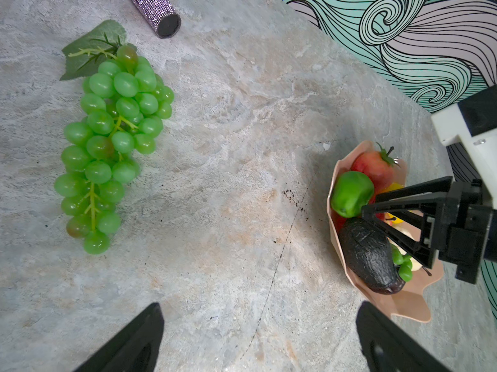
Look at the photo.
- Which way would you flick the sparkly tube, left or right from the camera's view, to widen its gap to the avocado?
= left
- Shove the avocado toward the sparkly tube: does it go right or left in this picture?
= left
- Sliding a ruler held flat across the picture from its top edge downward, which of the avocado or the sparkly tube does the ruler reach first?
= the sparkly tube
